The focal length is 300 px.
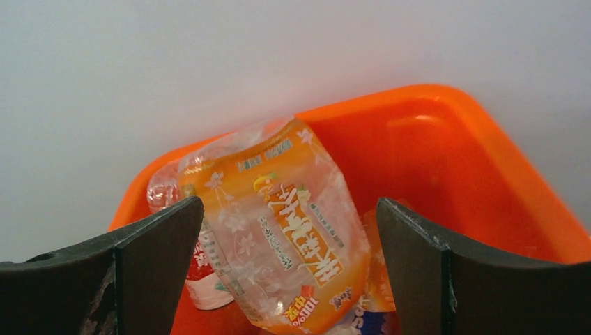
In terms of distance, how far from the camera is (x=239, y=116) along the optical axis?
11.36 inches

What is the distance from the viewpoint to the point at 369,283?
9.18 inches

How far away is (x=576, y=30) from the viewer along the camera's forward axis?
0.243 m

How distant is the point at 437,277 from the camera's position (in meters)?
0.085

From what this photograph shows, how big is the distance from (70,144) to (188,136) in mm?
124

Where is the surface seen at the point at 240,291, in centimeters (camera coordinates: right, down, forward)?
(-3.9, 7.9, 19.2)

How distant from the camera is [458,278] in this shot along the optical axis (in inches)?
2.89

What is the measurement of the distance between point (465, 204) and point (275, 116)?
0.178 metres

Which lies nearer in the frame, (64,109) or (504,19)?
(504,19)

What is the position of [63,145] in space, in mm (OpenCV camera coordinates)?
(-241, -21, 304)

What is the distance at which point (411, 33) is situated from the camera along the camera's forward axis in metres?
0.247

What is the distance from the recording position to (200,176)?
0.605 ft

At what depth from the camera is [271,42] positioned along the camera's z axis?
25.1cm

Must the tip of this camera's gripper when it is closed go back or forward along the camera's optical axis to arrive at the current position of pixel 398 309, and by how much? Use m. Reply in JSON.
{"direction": "back", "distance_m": 0.031}

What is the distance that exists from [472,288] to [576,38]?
294mm

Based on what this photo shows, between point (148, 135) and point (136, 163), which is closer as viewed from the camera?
point (148, 135)

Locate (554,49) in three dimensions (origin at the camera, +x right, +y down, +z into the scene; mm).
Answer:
(215, -99, 254)

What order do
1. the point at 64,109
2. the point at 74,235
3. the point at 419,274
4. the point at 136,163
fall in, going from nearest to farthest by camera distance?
the point at 419,274 < the point at 64,109 < the point at 136,163 < the point at 74,235

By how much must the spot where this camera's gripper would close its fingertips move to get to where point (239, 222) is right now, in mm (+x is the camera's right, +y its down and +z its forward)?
(-33, 17, 42)

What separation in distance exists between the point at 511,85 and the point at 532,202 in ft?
0.546

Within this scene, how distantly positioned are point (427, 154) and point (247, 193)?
16.6 cm

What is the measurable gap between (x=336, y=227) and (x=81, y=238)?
37.4 cm

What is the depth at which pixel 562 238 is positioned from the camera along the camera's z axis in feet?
0.470

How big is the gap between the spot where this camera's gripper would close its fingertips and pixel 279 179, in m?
0.054

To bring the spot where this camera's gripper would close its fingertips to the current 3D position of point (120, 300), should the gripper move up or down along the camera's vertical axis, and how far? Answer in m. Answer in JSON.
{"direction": "down", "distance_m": 0.018}

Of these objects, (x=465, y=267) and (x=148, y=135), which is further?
(x=148, y=135)

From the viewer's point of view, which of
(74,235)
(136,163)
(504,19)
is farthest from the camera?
(74,235)
